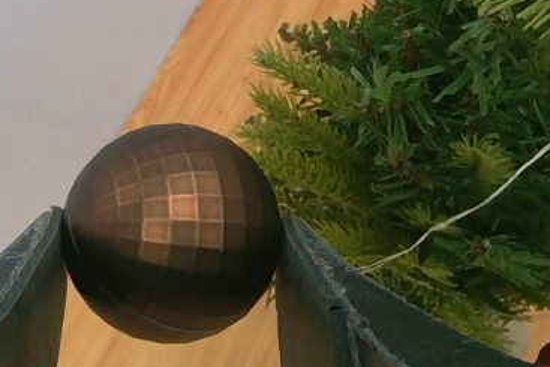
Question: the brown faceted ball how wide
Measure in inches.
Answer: 1.7 inches

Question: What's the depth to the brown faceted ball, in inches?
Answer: 5.0 inches

